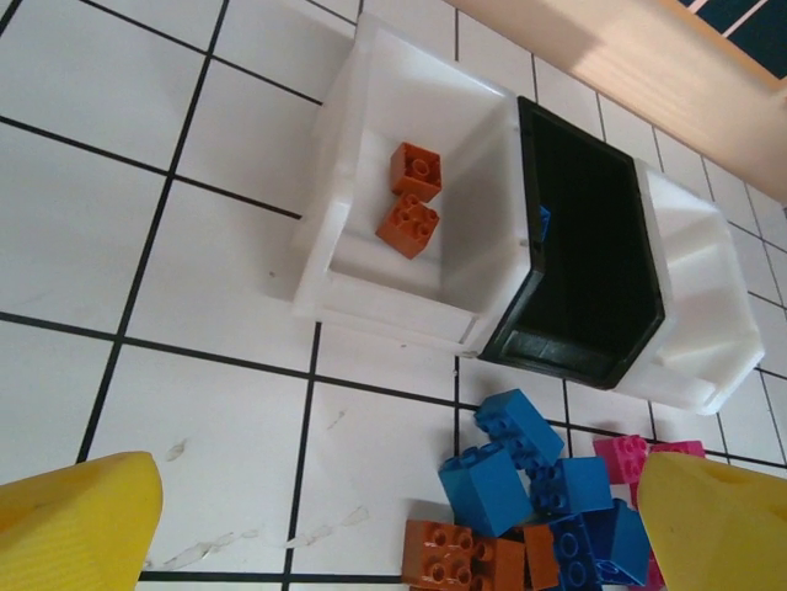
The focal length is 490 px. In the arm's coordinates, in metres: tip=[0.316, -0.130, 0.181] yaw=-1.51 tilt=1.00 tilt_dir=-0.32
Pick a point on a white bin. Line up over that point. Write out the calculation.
White bin: at (395, 92)
Where the gripper would land: (213, 504)
Gap right in the image ~ 0.072 m
Gap up in the image ~ 0.258 m
Image right, in the arm's axes = (cos(yaw), sin(yaw)) = (cos(-1.51), sin(-1.51)) = (0.061, -0.998)
Image up, in the arm's axes = (-sin(yaw), cos(yaw)) = (0.998, 0.061)
Move = gap right * image right + gap up * image up = 0.072 * (0.061, -0.998) + 0.258 * (0.998, 0.061) = (0.262, -0.056) m
New position = tip + move = (0.316, -0.130) + (0.262, -0.056) = (0.578, -0.186) m
Length of the move = sqrt(0.262**2 + (-0.056)**2) = 0.268 m
Lined up already (within 0.02 m)? 0.268 >= 0.02, so no
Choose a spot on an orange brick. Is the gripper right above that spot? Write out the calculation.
Orange brick: at (408, 227)
Where the gripper would land: (213, 504)
Gap right in the image ~ 0.096 m
Gap up in the image ~ 0.171 m
Image right, in the arm's axes = (cos(yaw), sin(yaw)) = (cos(-1.51), sin(-1.51)) = (0.061, -0.998)
Image up, in the arm's axes = (-sin(yaw), cos(yaw)) = (0.998, 0.061)
Move = gap right * image right + gap up * image up = 0.096 * (0.061, -0.998) + 0.171 * (0.998, 0.061) = (0.177, -0.085) m
New position = tip + move = (0.316, -0.130) + (0.177, -0.085) = (0.493, -0.215) m
Length of the move = sqrt(0.177**2 + (-0.085)**2) = 0.196 m
Lined up (within 0.02 m)? 0.196 >= 0.02, so no
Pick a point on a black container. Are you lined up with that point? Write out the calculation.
Black container: at (585, 310)
Where the gripper would land: (213, 504)
Gap right in the image ~ 0.255 m
Gap up in the image ~ 0.143 m
Image right, in the arm's axes = (cos(yaw), sin(yaw)) = (cos(-1.51), sin(-1.51)) = (0.061, -0.998)
Image up, in the arm's axes = (-sin(yaw), cos(yaw)) = (0.998, 0.061)
Move = gap right * image right + gap up * image up = 0.255 * (0.061, -0.998) + 0.143 * (0.998, 0.061) = (0.158, -0.246) m
New position = tip + move = (0.316, -0.130) + (0.158, -0.246) = (0.474, -0.376) m
Length of the move = sqrt(0.158**2 + (-0.246)**2) = 0.292 m
Lined up (within 0.02 m)? 0.292 >= 0.02, so no
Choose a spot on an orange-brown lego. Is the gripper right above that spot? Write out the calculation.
Orange-brown lego: at (438, 548)
Where the gripper would land: (213, 504)
Gap right in the image ~ 0.114 m
Gap up in the image ~ -0.020 m
Image right, in the arm's axes = (cos(yaw), sin(yaw)) = (cos(-1.51), sin(-1.51)) = (0.061, -0.998)
Image up, in the arm's axes = (-sin(yaw), cos(yaw)) = (0.998, 0.061)
Move = gap right * image right + gap up * image up = 0.114 * (0.061, -0.998) + (-0.020) * (0.998, 0.061) = (-0.013, -0.115) m
New position = tip + move = (0.316, -0.130) + (-0.013, -0.115) = (0.303, -0.245) m
Length of the move = sqrt((-0.013)**2 + (-0.115)**2) = 0.116 m
Lined up (within 0.02 m)? 0.116 >= 0.02, so no
